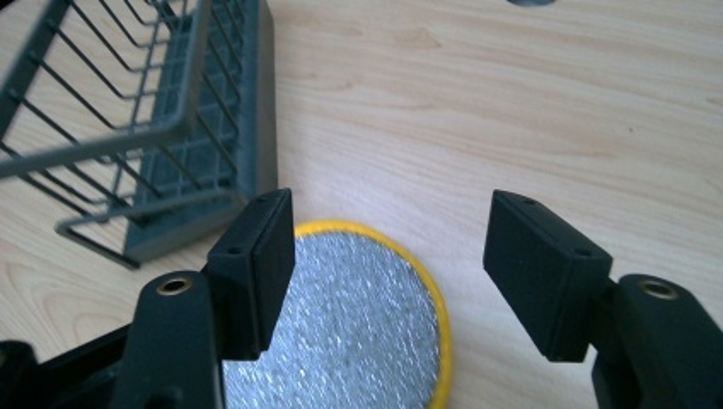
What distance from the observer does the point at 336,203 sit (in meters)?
0.23

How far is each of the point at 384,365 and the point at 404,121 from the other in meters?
0.16

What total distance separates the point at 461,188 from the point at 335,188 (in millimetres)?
78

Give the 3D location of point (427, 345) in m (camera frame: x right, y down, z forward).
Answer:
(0.029, 0.061, 0.159)

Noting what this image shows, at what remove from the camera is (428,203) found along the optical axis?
22.0 cm

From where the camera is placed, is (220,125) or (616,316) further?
(220,125)

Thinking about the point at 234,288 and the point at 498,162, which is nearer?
the point at 234,288

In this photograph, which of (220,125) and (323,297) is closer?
(323,297)

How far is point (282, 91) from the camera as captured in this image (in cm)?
28.8

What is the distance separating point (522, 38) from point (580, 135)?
9.7 centimetres

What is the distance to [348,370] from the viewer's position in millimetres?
157

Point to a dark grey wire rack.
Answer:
(154, 109)

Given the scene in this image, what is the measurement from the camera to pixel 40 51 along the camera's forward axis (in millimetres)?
182

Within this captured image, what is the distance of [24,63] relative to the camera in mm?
173

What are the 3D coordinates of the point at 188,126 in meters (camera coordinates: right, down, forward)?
(-0.063, -0.028, 0.134)

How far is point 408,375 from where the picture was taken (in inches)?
6.05

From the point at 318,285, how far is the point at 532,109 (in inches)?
7.09

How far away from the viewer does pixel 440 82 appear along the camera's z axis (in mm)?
267
